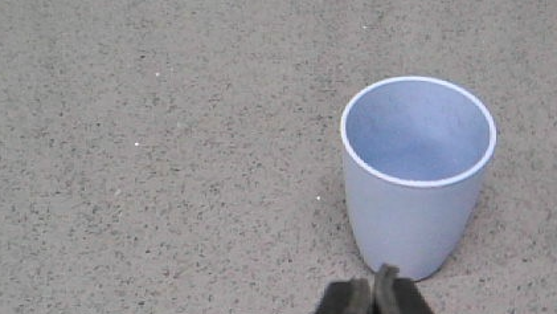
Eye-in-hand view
true width of the blue cup near [418, 138]:
6.8 cm
the blue cup near [418, 138] measured length:
11.6 cm
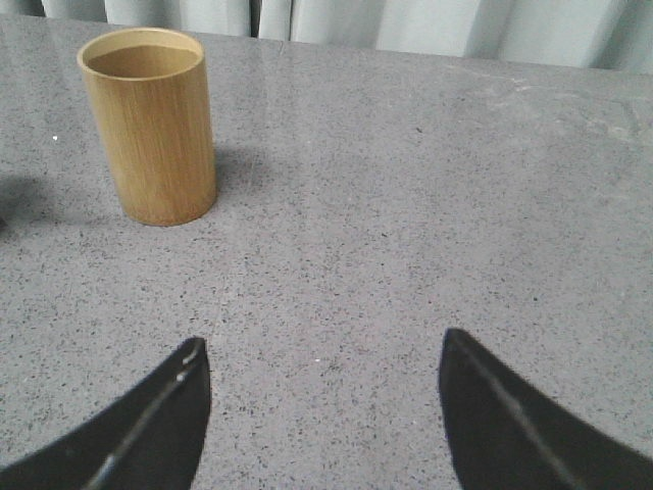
true width of the bamboo cup near [166, 61]:
7.6 cm
the bamboo cup near [166, 61] measured length:
14.6 cm
